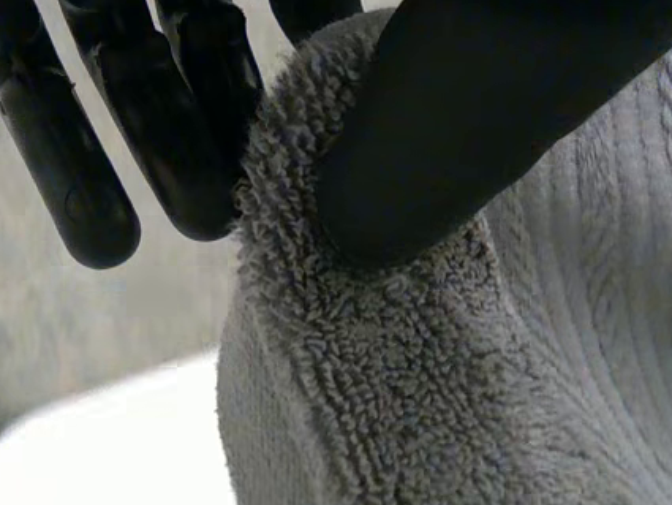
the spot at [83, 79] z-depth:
55.1 cm
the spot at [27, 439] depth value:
56.6 cm
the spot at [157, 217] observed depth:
60.2 cm
